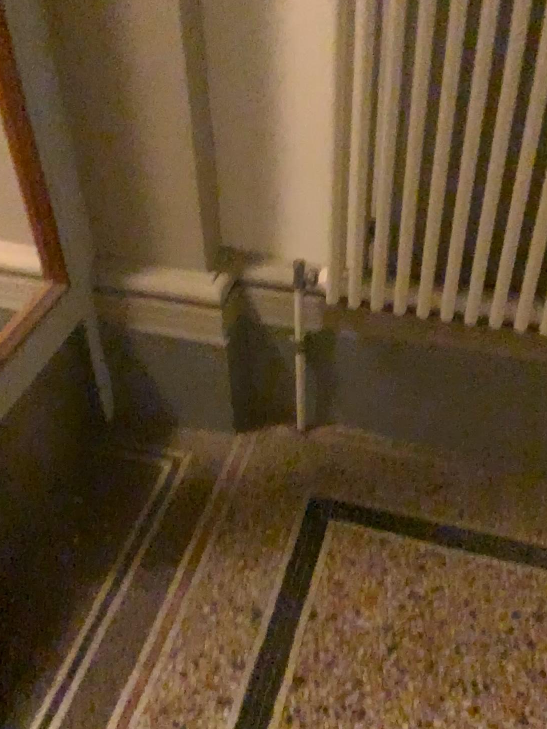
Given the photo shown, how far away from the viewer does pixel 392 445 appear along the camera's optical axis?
6.15 ft

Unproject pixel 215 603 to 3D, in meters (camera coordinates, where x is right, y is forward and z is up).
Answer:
(-0.11, 1.56, -0.46)

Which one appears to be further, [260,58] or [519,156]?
[260,58]

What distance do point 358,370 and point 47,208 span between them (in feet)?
2.52

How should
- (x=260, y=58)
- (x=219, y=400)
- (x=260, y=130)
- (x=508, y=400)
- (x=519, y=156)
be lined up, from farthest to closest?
(x=219, y=400) → (x=508, y=400) → (x=260, y=130) → (x=260, y=58) → (x=519, y=156)

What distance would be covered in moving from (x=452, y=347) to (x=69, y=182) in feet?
2.84

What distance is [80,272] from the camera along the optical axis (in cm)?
168

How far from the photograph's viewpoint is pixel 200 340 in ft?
5.83

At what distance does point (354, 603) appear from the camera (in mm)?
1558

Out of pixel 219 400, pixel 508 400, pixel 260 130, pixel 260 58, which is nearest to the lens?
pixel 260 58

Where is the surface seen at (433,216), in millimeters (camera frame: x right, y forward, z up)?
(309, 1534, 286)

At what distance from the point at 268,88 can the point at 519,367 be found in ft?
2.55

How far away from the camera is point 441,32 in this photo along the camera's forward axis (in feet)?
4.04

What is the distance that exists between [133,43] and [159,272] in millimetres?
484

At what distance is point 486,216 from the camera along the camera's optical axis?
4.91ft

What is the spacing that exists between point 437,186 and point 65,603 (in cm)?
107

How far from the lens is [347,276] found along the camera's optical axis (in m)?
1.59

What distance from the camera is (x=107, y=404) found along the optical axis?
196 centimetres

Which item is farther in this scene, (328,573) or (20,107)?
(328,573)

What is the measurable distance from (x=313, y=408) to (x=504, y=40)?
98cm

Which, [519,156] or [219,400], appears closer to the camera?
[519,156]

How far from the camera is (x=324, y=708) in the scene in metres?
1.41

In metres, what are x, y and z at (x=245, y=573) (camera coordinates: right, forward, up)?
(-0.06, 1.61, -0.42)
